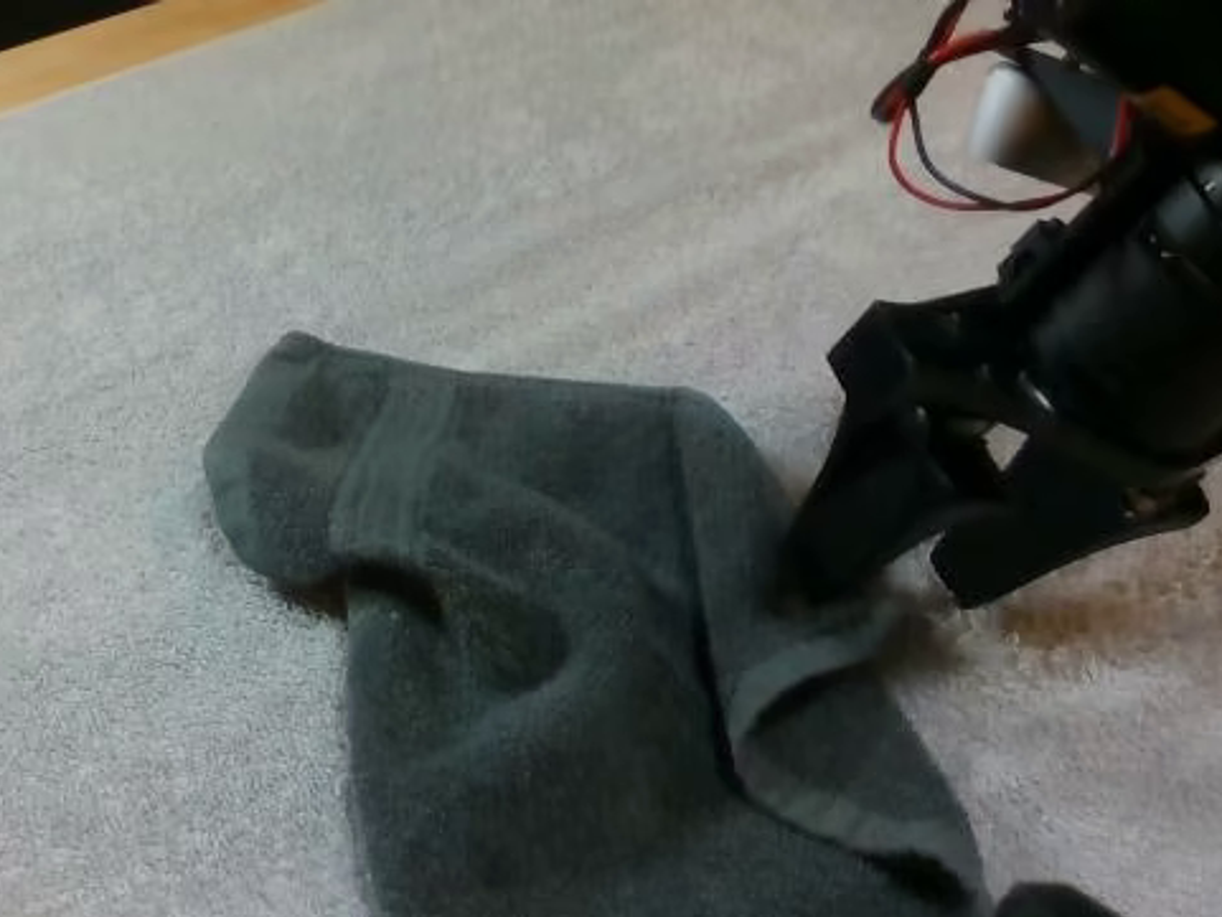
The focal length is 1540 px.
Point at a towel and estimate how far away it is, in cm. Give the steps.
Position in the image: (669, 852)
Endpoints: (365, 873), (871, 673)
Span in the image = √((871 − 365)² + (873 − 673)²) = 544 px
Physical span ≈ 15.5 cm
Distance from the camera = focal length × physical span / span in the image = 1540 × 15.5 / 544 = 43.9 cm
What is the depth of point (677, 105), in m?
0.674
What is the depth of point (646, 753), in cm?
43.1
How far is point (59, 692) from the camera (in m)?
0.453
